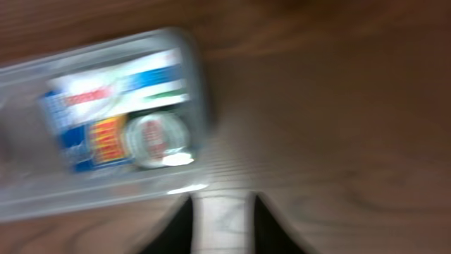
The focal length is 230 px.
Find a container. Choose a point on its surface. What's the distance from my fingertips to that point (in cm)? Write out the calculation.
Where the fingertips would meet: at (222, 210), depth ≈ 9.5 cm
Container: at (103, 119), depth ≈ 25.4 cm
Forward = object depth - fingertip depth = 25.4 - 9.5 = 15.9 cm
Right of the fingertips ≈ -13.3 cm
Down from the fingertips ≈ -4.2 cm
Total distance = sqrt(forward^2 + right^2 + down^2) = sqrt(15.9^2 + (-13.3)^2 + (-4.2)^2) = 21.2 cm
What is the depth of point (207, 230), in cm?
30.9
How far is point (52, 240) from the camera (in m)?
0.34
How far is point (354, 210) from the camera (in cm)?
28.4
